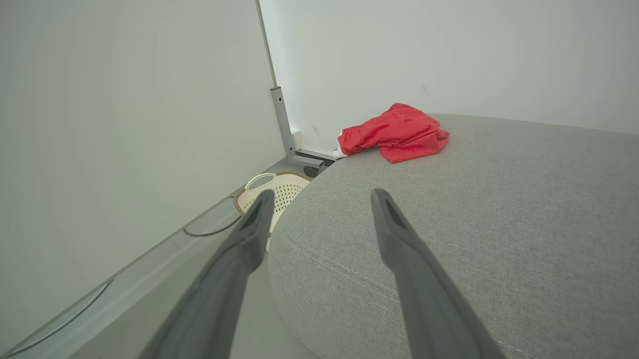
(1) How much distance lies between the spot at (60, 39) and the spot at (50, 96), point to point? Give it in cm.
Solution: 11.8
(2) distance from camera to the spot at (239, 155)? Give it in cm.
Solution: 89.3
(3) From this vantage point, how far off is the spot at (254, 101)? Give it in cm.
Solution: 88.9
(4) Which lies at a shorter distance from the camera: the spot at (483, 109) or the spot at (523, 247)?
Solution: spot at (523, 247)
